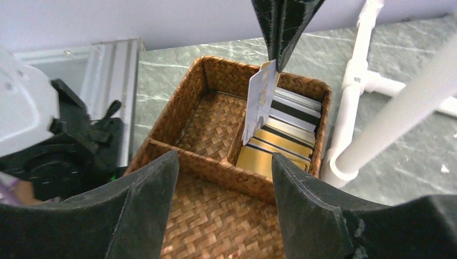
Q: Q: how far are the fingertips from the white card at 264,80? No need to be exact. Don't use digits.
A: ten centimetres
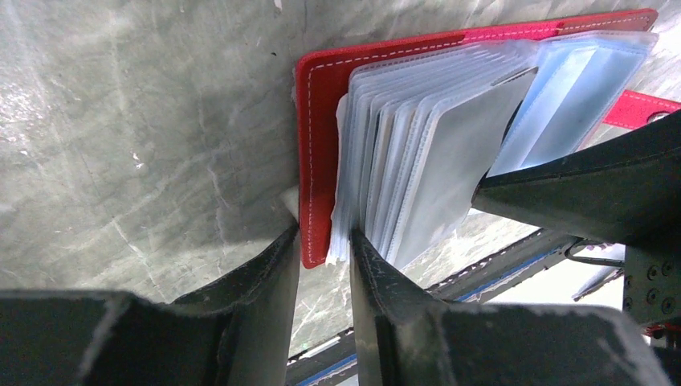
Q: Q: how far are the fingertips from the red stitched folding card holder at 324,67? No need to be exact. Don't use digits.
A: seven centimetres
